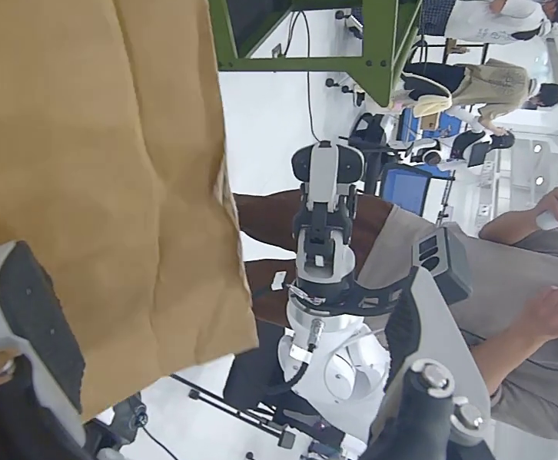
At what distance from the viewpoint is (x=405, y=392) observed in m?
0.083

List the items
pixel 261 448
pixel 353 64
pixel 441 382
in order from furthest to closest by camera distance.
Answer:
pixel 261 448
pixel 353 64
pixel 441 382

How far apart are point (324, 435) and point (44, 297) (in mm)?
1781

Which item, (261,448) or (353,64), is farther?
(261,448)

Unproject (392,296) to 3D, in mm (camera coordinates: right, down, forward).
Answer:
(105, 62, 353)

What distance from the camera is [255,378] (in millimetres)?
1521

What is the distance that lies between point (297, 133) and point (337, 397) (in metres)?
2.230

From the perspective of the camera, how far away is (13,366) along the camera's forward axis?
7.1 cm

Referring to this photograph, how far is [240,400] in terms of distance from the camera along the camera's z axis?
1455mm

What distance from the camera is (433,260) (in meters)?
0.314

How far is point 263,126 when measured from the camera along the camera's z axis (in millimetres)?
1992

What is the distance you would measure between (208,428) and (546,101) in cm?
329.3

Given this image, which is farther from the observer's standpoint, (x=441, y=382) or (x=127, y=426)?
(x=127, y=426)

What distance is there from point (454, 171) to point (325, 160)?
440.0cm

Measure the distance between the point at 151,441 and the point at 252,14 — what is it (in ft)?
5.553

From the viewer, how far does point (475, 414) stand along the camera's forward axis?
3.34 inches

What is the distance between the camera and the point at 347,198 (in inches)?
13.27

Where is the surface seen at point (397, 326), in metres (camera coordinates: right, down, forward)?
(0.036, 0.030, 0.117)

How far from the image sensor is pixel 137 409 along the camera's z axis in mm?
872

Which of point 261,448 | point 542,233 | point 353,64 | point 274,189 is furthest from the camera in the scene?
point 261,448

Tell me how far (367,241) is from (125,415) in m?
0.718

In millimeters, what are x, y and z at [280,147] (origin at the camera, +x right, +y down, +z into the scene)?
(4, -495, 2247)

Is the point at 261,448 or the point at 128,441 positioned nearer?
the point at 128,441
